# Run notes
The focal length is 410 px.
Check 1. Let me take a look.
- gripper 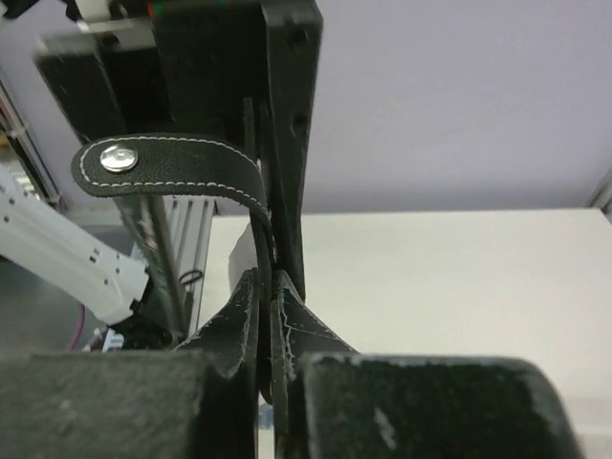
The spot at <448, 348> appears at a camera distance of 22.8 inches.
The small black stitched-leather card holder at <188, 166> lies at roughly 4.4 inches from the camera.
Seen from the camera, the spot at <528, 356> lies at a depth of 22.7 inches.
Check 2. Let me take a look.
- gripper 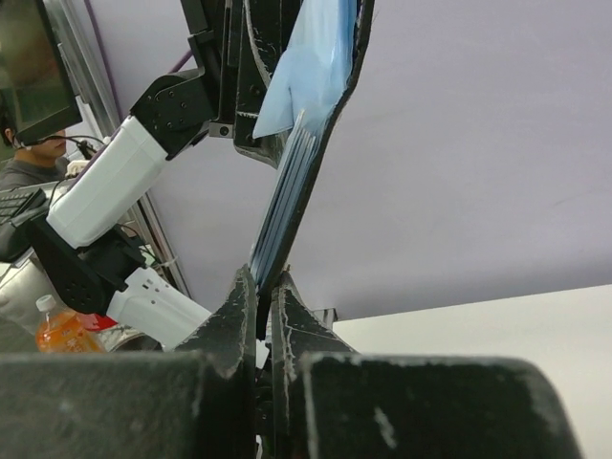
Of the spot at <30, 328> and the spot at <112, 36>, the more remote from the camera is the spot at <30, 328>.
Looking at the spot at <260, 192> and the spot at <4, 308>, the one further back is the spot at <4, 308>.
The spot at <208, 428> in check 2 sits 1.6 inches from the camera.
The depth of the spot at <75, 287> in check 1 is 15.9 inches.
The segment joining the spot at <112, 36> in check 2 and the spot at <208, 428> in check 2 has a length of 30.5 inches.
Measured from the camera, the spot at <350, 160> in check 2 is 27.8 inches away.
